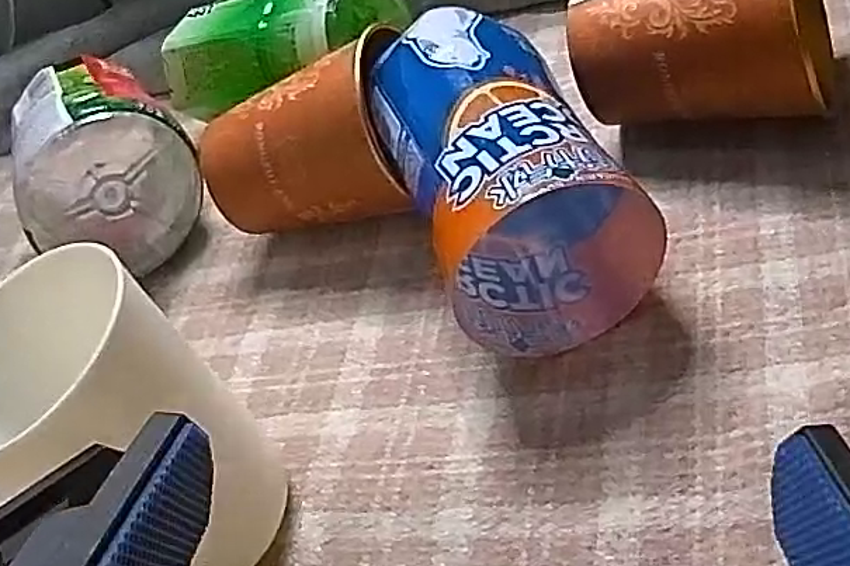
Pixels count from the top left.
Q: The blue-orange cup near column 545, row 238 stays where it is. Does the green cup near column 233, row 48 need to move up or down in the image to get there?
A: down
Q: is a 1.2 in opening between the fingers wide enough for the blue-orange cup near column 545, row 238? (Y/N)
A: N
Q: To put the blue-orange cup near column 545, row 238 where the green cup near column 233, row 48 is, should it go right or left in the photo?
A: left
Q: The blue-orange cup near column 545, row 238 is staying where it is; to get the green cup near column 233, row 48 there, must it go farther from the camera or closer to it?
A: closer
